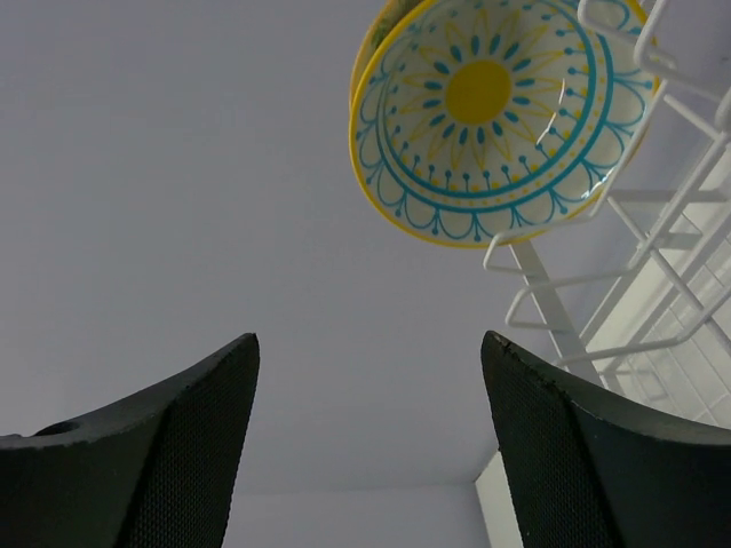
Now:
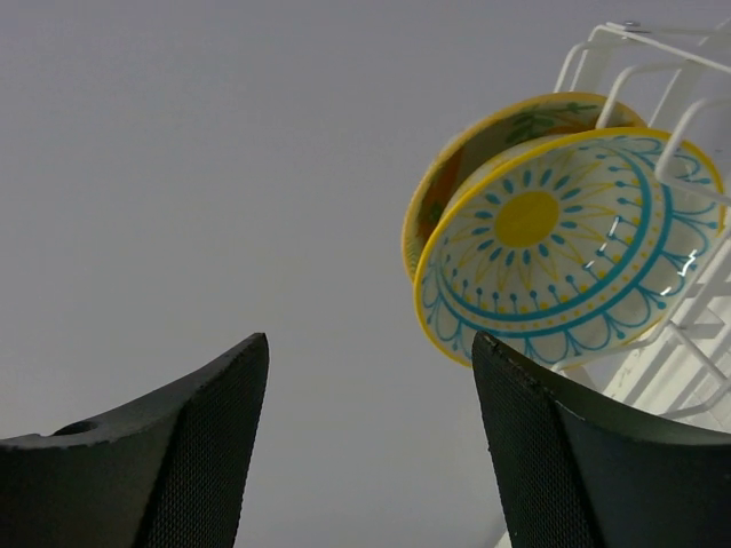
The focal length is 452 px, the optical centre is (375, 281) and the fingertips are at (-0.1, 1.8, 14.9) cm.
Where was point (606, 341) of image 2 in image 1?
[550, 216]
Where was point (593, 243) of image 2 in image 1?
[545, 120]
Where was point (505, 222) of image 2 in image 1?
[456, 95]
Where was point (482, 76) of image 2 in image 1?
out of view
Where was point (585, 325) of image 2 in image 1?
[531, 202]
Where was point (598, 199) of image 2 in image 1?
[550, 71]
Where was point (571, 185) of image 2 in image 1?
[521, 55]
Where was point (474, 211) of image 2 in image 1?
[422, 80]
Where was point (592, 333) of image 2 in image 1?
[537, 209]
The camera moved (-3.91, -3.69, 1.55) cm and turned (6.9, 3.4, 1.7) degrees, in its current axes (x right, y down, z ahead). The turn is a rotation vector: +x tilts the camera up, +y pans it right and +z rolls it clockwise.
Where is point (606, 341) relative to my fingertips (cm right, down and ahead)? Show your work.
In image 1: (550, 216)
Lens distortion: small
Corrected for the turn = (550, 216) rotated by (-6.9, -3.4, -1.7) degrees = (517, 267)
Parallax in x = 517 - 606 = -89 px
Pixels from centre = 517 - 375 = 142 px
Depth = (focal length * move right - pixels from centre * move ahead) / parallax = (452 * (-3.91) - 142 * 1.55) / (-89) = (-1767.32 - 220.1) / (-89) = -1987.42 / (-89) = 22.3 cm
Right of the camera: about 11.5 cm
Down from the camera: about 3.0 cm
Offset = (right, down, depth) - fingertips = (11.5, 3.0, 22.3) - (-0.1, 1.8, 14.9) = (11.6, 1.2, 7.4) cm
Between the fingers? no
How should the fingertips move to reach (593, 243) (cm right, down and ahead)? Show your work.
In image 1: (545, 120)
Lens distortion: small
Corrected for the turn = (545, 120) rotated by (-6.9, -3.4, -1.7) degrees = (506, 177)
Parallax in x = 506 - 593 = -87 px
Pixels from centre = 506 - 375 = 131 px
Depth = (focal length * move right - pixels from centre * move ahead) / parallax = (452 * (-3.91) - 131 * 1.55) / (-87) = (-1767.32 - 203.05) / (-87) = -1970.37 / (-87) = 22.6 cm
Right of the camera = (x - centre x) * depth / focal length = (593 - 375) * 22.6 / 452 = 10.9 cm
Down from the camera = (y - centre y) * depth / focal length = (243 - 281) * 22.6 / 452 = -1.9 cm
Offset = (right, down, depth) - fingertips = (10.9, -1.9, 22.6) - (-0.1, 1.8, 14.9) = (11.0, -3.7, 7.7) cm
Between the fingers? no
